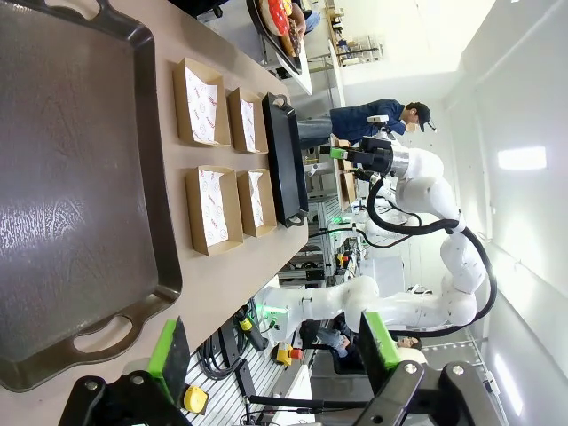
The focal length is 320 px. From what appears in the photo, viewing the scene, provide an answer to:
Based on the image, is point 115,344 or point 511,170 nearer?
point 115,344

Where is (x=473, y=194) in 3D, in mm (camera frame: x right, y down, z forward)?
(2499, -298, 3717)

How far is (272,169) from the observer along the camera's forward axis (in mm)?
875

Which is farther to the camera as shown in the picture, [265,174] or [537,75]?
[537,75]

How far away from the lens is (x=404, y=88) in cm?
399.9

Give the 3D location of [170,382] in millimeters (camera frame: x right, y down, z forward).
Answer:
(-41, 60, 102)

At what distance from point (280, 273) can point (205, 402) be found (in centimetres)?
209.5

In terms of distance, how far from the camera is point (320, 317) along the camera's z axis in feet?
3.479

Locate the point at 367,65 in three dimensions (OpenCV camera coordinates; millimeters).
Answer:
(1191, -2148, 4086)

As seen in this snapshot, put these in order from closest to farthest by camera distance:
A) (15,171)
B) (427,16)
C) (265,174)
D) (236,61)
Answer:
1. (15,171)
2. (236,61)
3. (265,174)
4. (427,16)

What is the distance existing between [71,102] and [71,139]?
0.141 feet

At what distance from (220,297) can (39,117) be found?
0.421 metres

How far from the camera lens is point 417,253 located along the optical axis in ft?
13.074

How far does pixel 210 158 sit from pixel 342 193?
6.976ft

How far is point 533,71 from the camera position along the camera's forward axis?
1.850 meters

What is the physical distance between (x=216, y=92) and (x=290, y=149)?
49.2cm

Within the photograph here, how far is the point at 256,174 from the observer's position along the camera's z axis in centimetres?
74.4

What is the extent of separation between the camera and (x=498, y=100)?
2652 millimetres

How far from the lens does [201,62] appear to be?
56.2 cm

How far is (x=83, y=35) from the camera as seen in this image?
0.944ft

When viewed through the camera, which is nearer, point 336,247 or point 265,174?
point 265,174

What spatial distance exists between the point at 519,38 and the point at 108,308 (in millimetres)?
3186

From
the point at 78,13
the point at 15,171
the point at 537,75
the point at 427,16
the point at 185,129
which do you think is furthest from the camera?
the point at 427,16
